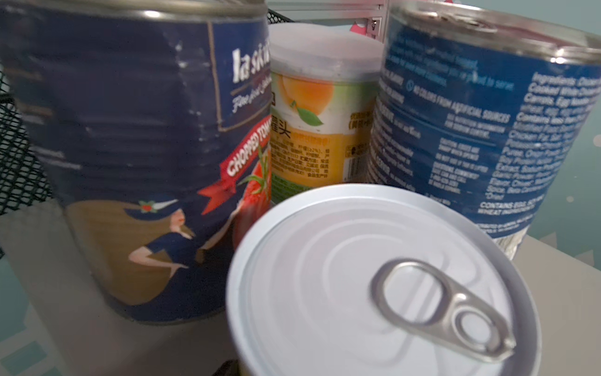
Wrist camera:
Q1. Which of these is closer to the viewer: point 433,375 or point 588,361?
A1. point 433,375

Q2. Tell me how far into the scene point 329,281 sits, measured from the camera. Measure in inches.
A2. 2.9 in

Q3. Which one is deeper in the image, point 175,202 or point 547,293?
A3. point 547,293

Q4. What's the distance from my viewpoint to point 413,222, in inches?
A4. 3.6 in

